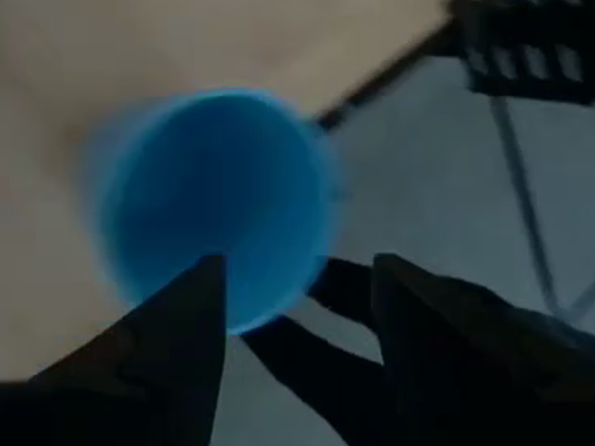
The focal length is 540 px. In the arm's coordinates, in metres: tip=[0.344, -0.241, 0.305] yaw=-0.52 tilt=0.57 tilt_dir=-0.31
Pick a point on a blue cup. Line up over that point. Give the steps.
Blue cup: at (209, 164)
Where the gripper would land: (82, 157)
Error right in the picture ≈ 0.028 m
Error up in the picture ≈ 0.006 m
Picture right, in the arm's axes = (cos(yaw), sin(yaw)) = (cos(-0.52), sin(-0.52)) = (0.868, -0.497)
Picture up, in the arm's axes = (-sin(yaw), cos(yaw)) = (0.497, 0.868)
Move = error right × picture right + error up × picture up = 0.028 × (0.868, -0.497) + 0.006 × (0.497, 0.868) = (0.027, -0.009) m
Goal = tip + move = (0.344, -0.241) + (0.027, -0.009) = (0.371, -0.250) m
Distance to move = √(0.027² + (-0.009)²) = 0.028 m
Already lined up (within 0.02 m)? 0.028 ≥ 0.02, so no
